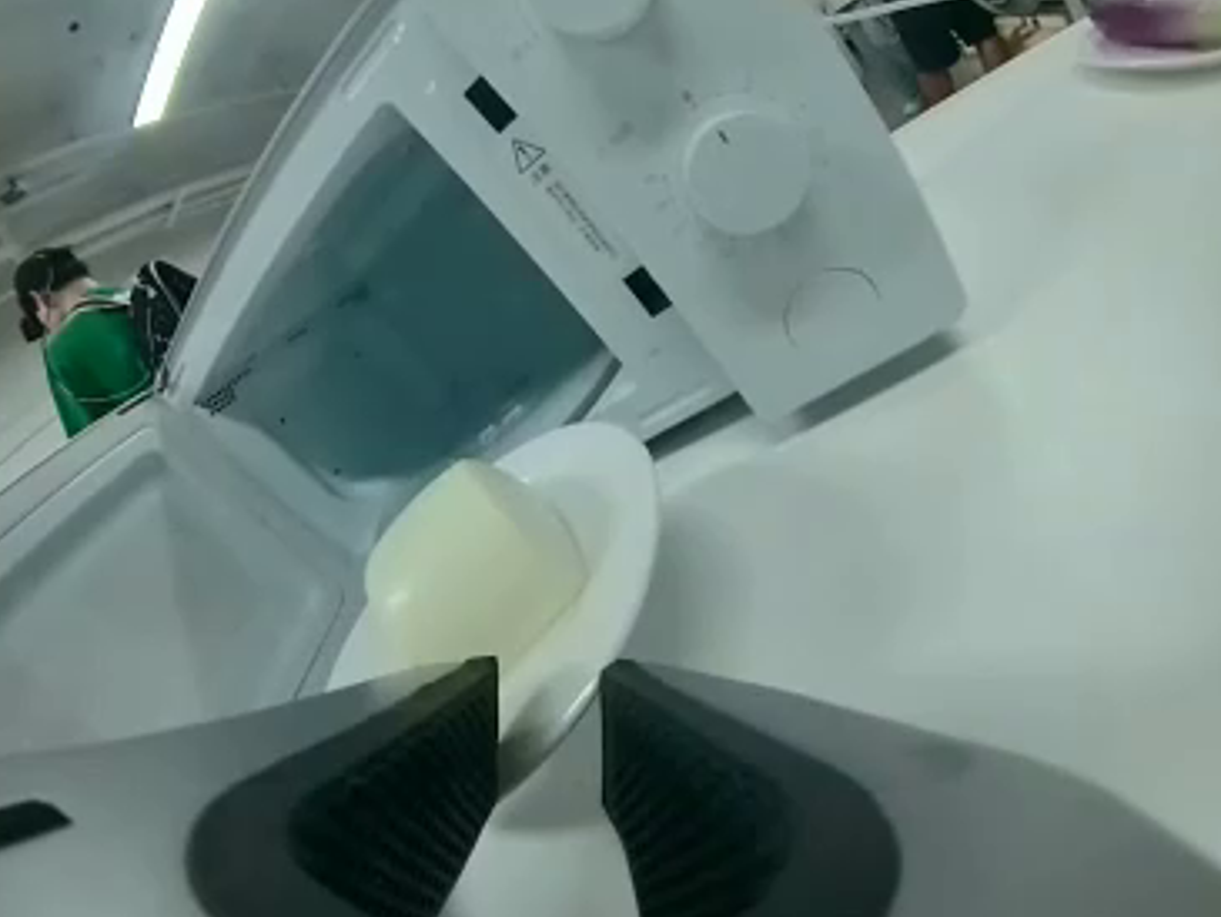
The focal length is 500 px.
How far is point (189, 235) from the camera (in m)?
3.27
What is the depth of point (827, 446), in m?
0.19
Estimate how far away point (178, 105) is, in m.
2.92
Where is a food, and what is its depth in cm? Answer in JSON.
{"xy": [480, 563], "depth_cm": 12.4}
